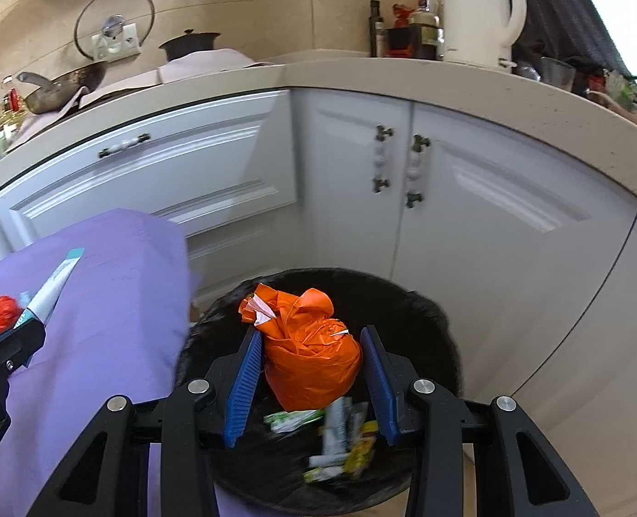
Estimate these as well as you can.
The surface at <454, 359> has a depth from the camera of 23 centimeters.
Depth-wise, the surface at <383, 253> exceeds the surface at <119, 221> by 24 centimeters.
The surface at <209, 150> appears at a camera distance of 57 centimeters.
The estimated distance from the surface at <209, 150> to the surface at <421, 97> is 46 centimeters.
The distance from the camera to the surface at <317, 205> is 74 centimeters.
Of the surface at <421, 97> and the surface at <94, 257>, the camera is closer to the surface at <94, 257>.
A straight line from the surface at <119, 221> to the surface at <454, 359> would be 45 centimeters long.
